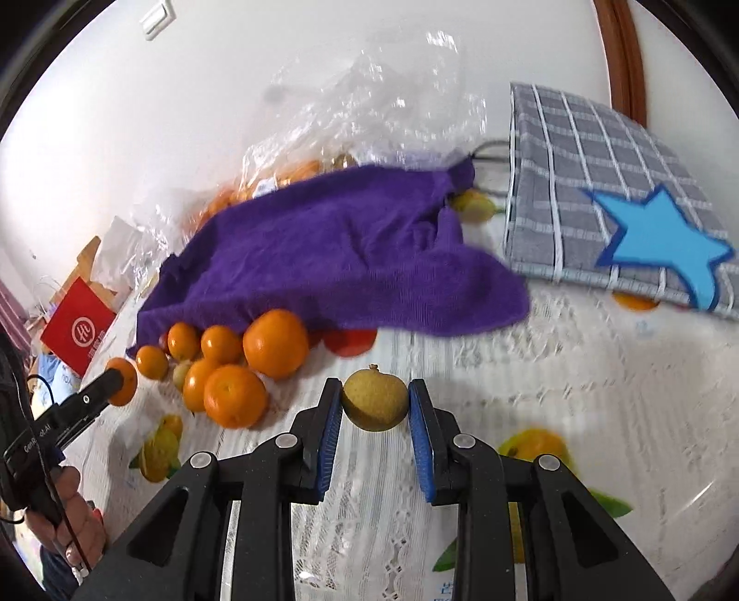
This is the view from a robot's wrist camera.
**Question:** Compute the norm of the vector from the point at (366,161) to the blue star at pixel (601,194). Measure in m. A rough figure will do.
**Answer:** 0.26m

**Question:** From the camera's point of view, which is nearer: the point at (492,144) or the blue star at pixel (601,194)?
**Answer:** The blue star at pixel (601,194)

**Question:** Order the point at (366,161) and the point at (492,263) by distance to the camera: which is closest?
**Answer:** The point at (492,263)

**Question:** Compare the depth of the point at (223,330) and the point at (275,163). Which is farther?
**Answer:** The point at (275,163)

